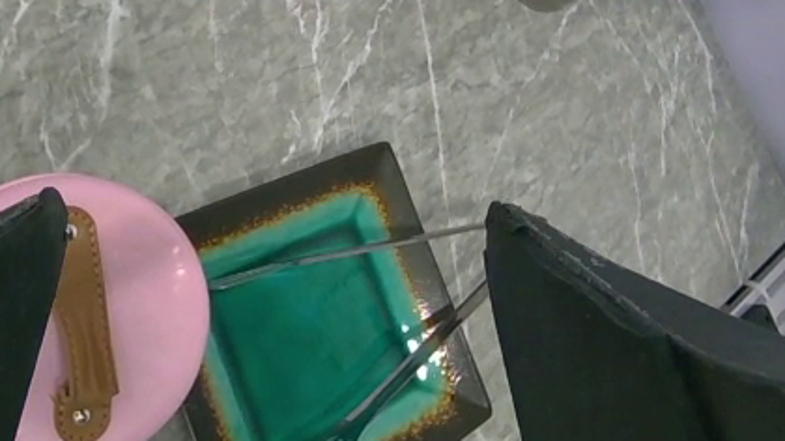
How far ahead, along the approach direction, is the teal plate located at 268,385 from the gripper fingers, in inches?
3.2 inches
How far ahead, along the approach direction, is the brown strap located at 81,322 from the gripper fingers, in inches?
1.0 inches
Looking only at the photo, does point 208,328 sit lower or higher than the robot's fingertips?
Lower
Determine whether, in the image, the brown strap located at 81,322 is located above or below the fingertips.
Below
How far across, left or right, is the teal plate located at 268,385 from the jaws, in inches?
Left by 0.6 inches
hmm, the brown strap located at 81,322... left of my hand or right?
Left
